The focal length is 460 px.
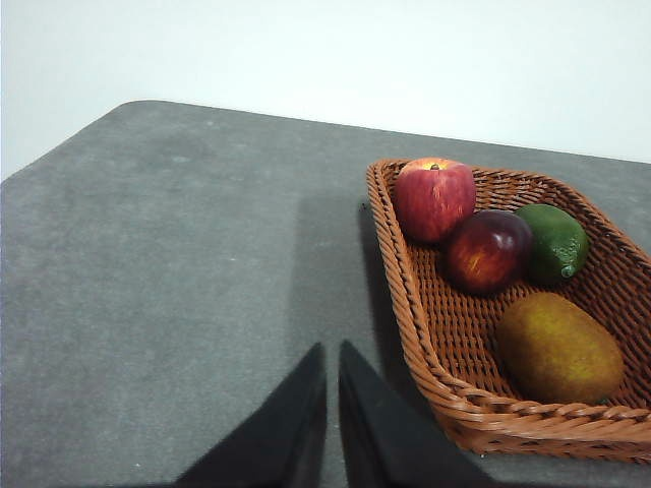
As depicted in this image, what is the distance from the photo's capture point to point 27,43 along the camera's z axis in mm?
643

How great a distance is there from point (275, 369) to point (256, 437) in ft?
0.667

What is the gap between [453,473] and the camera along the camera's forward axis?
0.069m

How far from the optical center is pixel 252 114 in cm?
70.4

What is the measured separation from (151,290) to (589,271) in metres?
0.328

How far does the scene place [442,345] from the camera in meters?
0.300

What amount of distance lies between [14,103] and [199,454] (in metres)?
0.691

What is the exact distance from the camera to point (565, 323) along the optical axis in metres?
0.258

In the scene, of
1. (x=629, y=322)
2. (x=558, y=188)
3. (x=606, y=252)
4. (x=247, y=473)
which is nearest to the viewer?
(x=247, y=473)

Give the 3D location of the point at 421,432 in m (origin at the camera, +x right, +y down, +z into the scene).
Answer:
(0.015, 0.032, 0.079)

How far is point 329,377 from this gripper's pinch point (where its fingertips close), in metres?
0.161

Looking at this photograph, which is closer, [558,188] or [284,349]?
[284,349]

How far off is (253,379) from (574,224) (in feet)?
0.879

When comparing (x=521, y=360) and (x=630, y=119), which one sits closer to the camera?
(x=521, y=360)

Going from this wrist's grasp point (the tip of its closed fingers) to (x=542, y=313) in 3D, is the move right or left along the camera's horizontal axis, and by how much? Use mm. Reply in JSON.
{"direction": "right", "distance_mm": 118}

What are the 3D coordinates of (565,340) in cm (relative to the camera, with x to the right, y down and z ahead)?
(12.5, 5.2, 25.1)

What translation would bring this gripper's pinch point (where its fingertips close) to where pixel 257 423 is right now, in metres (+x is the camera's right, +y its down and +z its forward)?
(-0.015, 0.002, -0.040)

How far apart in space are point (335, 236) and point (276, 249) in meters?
0.061

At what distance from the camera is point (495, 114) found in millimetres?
715

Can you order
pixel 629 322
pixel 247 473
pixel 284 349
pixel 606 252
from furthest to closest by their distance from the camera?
pixel 606 252 → pixel 629 322 → pixel 284 349 → pixel 247 473

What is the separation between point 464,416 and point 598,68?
2.194ft

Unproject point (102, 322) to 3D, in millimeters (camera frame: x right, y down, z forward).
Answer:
(-145, 49, 291)

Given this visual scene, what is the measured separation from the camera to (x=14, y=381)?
0.246 meters

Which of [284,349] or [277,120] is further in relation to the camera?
[277,120]

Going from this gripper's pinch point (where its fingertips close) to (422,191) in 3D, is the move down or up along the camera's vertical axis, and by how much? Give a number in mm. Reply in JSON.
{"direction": "up", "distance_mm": 72}

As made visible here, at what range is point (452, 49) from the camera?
0.660 meters

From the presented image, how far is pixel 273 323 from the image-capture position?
310 millimetres
